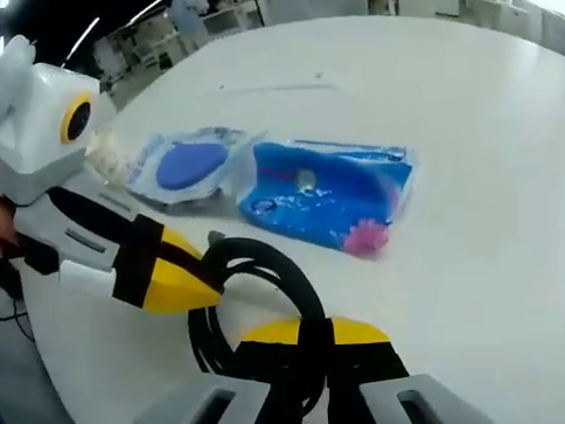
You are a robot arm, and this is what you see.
Operator: Distance to point (362, 46) exceeds distance to the table located at (507, 109) by how much?
Robot: Roughly 20.6cm farther from the camera.
Operator: Point (138, 83) and point (344, 294): which of them is farther from the lens?
Robot: Point (138, 83) is further away.
Operator: Point (204, 209) and point (302, 233): which one is nearer to the camera?
Robot: It looks like point (302, 233) is nearer.
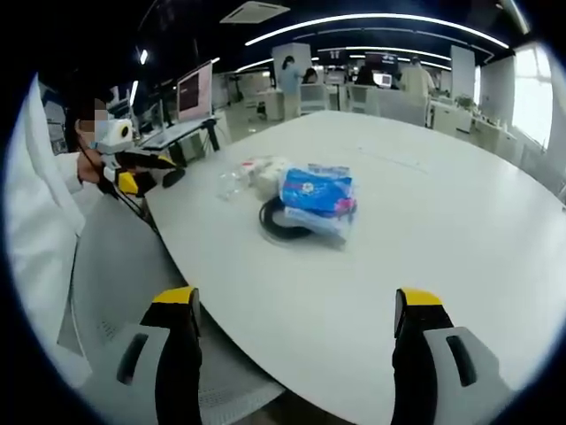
Operator: Distance to the bottle located at (233, 184) exceeds distance to point (256, 219) by how much?
Robot: Roughly 11.1cm farther from the camera.
Operator: Point (347, 314) and point (402, 223): which of them is farther from the lens?
Robot: Point (402, 223) is further away.
Operator: Point (245, 290) and the packet located at (318, 196): which one is nearer to the camera?
Robot: It looks like point (245, 290) is nearer.
